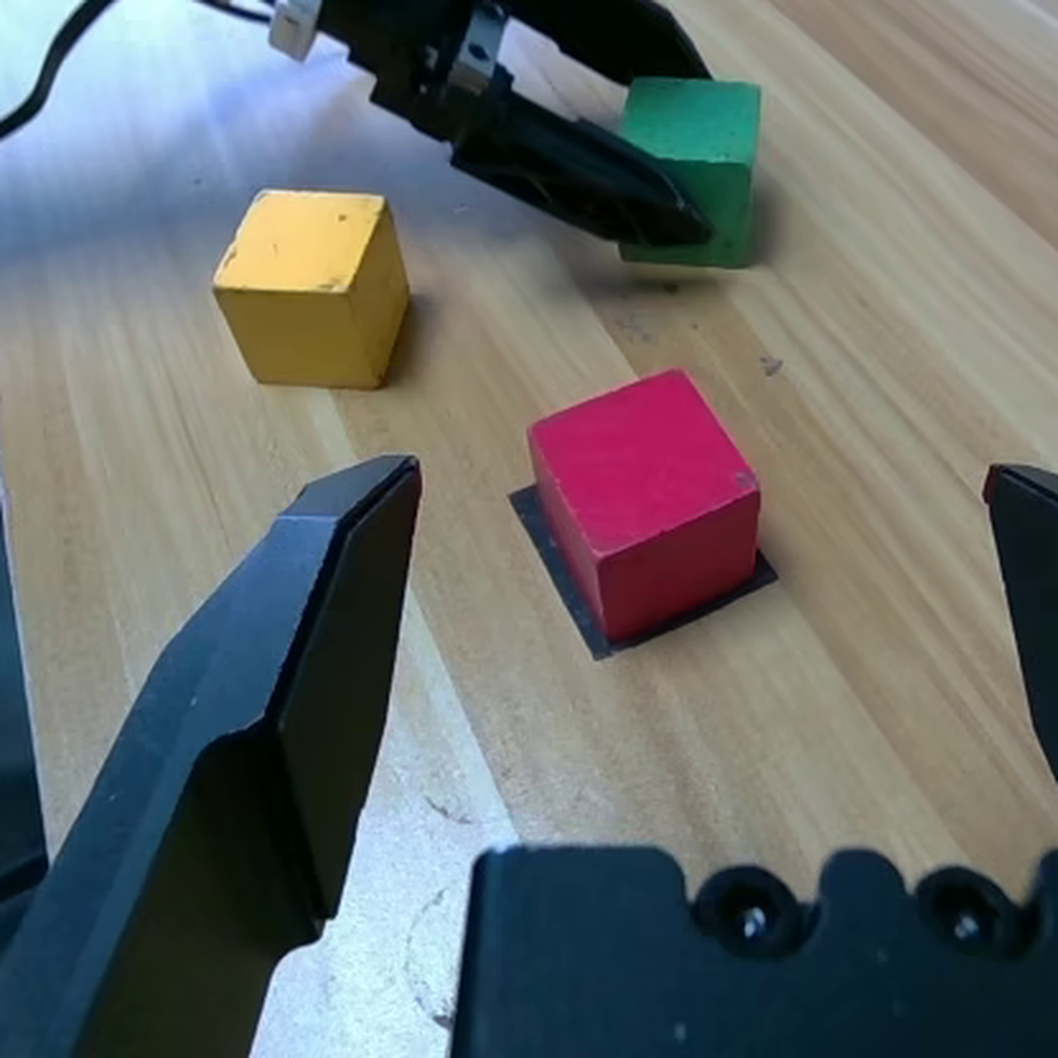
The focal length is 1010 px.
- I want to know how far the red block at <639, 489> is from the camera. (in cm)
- About 22.0 cm.
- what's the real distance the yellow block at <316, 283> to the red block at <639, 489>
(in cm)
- Just about 10.9 cm.
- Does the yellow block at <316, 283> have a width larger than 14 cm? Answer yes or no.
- No.
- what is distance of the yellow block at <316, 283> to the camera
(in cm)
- Somewhere near 26.6 cm.
